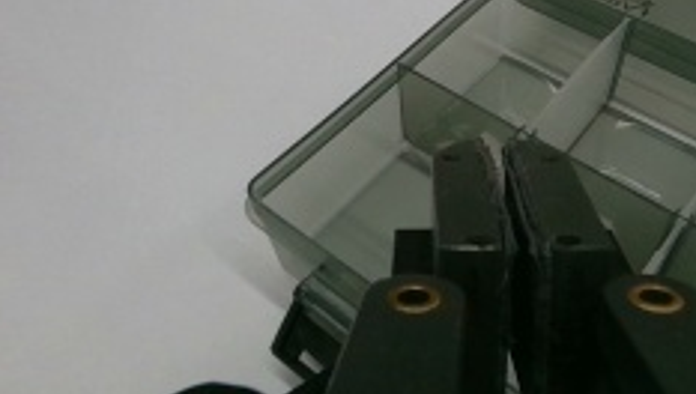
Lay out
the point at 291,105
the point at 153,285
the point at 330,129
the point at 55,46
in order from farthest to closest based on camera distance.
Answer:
the point at 55,46 → the point at 291,105 → the point at 153,285 → the point at 330,129

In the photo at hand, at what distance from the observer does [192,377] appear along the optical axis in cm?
19.5

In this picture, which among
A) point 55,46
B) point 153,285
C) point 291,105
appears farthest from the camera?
point 55,46

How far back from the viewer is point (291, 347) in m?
0.182

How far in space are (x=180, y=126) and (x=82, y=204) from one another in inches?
1.72

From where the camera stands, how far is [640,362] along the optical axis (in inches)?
2.34

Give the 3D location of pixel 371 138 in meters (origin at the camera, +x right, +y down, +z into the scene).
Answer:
(0.008, -0.019, 0.213)

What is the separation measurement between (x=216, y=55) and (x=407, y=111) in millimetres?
101

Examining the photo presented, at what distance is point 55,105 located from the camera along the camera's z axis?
0.268m

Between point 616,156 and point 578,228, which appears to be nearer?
point 578,228

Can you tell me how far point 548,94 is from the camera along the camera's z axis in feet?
0.790

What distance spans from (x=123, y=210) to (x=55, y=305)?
3.7 centimetres

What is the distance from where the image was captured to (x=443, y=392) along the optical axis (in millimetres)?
58

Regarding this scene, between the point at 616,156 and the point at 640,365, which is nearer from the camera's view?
the point at 640,365

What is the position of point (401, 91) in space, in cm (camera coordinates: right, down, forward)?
(1.8, -3.4, 20.8)

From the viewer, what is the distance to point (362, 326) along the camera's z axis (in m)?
0.068

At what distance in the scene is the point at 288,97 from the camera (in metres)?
0.257

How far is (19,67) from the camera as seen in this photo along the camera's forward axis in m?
0.284

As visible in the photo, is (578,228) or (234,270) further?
(234,270)

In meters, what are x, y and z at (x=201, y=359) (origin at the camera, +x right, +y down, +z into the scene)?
(-0.041, 0.047, 0.198)

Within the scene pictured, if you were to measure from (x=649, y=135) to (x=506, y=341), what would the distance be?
173 millimetres

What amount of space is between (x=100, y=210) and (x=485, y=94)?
143 millimetres

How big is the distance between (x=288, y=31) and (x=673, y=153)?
0.538 feet
